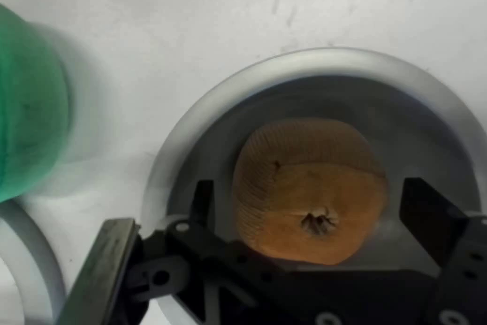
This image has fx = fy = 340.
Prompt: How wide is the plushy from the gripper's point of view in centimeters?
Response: 6.4 cm

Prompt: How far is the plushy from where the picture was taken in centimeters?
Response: 13.8 cm

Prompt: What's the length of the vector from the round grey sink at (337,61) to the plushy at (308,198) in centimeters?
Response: 5.6 cm

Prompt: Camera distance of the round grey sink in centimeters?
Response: 13.8 cm

